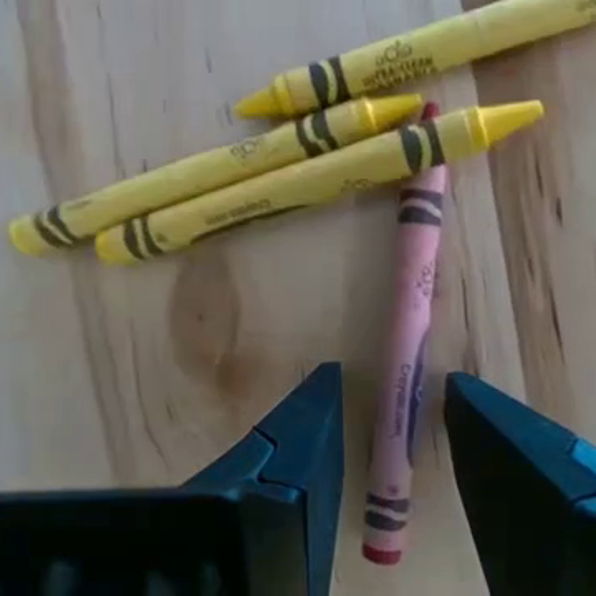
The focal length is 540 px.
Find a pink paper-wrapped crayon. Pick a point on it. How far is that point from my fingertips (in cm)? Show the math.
Where the fingertips would meet: pixel (409, 390), depth ≈ 10.9 cm
Pink paper-wrapped crayon: pixel (408, 365), depth ≈ 10.8 cm
Forward = object depth − fingertip depth = 10.8 − 10.9 = -0.1 cm
Right of the fingertips ≈ 0.0 cm
Down from the fingertips ≈ -0.5 cm
Straight-line distance = √(forward² + right² + down²) = √((-0.1)² + 0.0² + (-0.5)²) = 0.5 cm
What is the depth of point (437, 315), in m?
0.110
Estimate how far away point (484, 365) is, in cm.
10.9
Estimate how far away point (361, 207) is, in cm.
11.2
